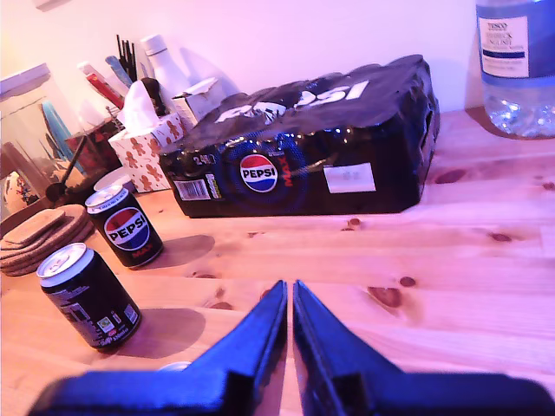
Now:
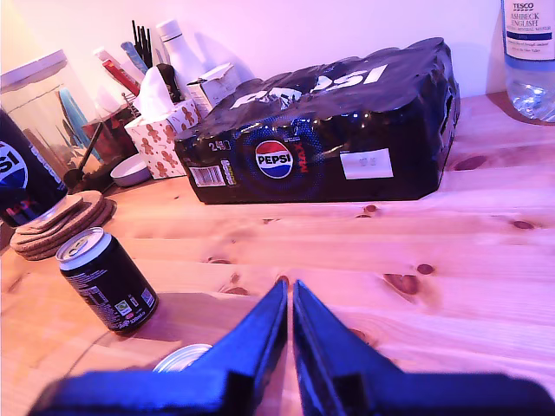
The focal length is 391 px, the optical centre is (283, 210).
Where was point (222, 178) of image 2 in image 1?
[207, 191]
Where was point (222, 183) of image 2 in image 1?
[207, 196]
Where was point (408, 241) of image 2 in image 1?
[391, 254]
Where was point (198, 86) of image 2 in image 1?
[183, 100]
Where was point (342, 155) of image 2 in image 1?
[326, 169]
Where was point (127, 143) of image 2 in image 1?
[110, 156]
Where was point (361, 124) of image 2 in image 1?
[343, 139]
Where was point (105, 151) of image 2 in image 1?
[88, 164]
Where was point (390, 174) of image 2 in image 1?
[373, 188]
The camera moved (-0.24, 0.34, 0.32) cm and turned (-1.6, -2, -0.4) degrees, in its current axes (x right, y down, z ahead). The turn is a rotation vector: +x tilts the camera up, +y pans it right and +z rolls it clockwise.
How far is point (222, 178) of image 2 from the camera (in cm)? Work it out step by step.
Same point in image 1: (207, 191)
Lens distortion: small
With the camera's turn undone = (207, 191) rotated by (1.6, 2, 0.4) degrees = (221, 180)
Parallax in y = 180 - 178 = 2 px, too small to triangulate
Estimated depth ≈ 60.7 cm
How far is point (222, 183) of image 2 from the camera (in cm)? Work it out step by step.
Same point in image 1: (207, 196)
Lens distortion: small
With the camera's turn undone = (207, 196) rotated by (1.6, 2, 0.4) degrees = (221, 185)
Parallax in y = 185 - 183 = 2 px, too small to triangulate
Estimated depth ≈ 61.5 cm
